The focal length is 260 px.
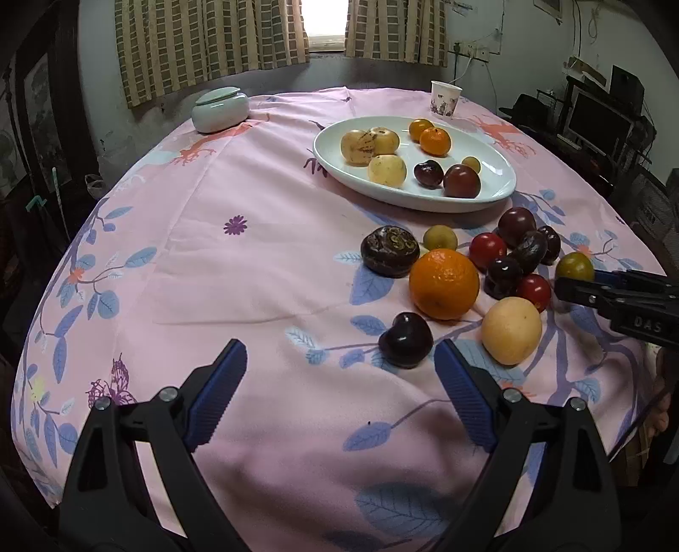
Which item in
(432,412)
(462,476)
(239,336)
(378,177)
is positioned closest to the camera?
(462,476)

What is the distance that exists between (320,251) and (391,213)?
0.269 ft

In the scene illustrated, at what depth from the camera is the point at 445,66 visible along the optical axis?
2.807 ft

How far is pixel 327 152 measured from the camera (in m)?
0.296

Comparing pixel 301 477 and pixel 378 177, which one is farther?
pixel 378 177

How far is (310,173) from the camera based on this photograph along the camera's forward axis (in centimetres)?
29.4

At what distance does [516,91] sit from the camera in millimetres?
966

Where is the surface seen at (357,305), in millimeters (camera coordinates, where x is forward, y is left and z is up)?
(176, -12, -25)

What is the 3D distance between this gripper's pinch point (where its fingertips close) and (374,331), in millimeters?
39

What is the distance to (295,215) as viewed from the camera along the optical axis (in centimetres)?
24.6

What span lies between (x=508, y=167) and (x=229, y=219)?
0.341m

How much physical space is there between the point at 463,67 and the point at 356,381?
1.473 m

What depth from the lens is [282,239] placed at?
223 millimetres

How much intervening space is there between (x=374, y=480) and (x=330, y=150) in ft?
1.066

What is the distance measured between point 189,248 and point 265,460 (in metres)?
0.195

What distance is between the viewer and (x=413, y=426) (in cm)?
11.5

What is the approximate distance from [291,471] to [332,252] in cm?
16.1

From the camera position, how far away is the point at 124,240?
0.745ft

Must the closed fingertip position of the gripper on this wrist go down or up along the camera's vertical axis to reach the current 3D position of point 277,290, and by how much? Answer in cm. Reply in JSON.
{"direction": "up", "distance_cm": 2.0}

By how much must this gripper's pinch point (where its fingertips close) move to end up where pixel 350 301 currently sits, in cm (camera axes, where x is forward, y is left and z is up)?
(4.7, -0.8, 1.3)

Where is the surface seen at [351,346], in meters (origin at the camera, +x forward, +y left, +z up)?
(0.155, -0.007, -0.047)

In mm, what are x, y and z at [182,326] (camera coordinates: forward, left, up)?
(162, 114, -42)

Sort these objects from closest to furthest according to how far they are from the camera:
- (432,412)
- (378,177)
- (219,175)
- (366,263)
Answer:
(432,412)
(366,263)
(378,177)
(219,175)

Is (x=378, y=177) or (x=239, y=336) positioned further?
(x=378, y=177)

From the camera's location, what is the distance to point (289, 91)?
995mm

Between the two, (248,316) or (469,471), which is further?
(248,316)

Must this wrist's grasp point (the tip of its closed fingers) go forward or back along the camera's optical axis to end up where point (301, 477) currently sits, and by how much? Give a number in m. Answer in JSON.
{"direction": "back", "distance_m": 0.037}
